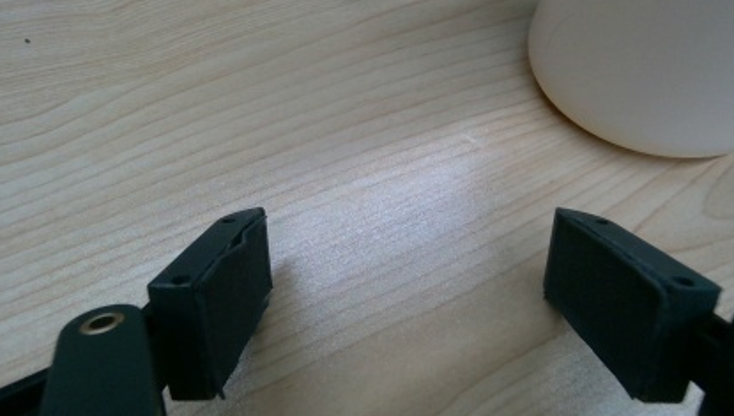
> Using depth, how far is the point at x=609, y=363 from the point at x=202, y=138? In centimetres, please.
Roughly 12.9 cm in a straight line.
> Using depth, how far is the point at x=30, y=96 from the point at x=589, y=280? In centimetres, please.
Roughly 18.9 cm in a straight line.
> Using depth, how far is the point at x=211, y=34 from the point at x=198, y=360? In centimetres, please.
Roughly 13.9 cm in a straight line.
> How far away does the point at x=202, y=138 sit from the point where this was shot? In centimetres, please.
13.1 cm, roughly.
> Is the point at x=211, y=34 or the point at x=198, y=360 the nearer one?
I'd say the point at x=198, y=360.
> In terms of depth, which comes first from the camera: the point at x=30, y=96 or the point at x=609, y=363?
That would be the point at x=609, y=363.
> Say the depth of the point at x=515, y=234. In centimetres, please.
Roughly 11.3 cm.
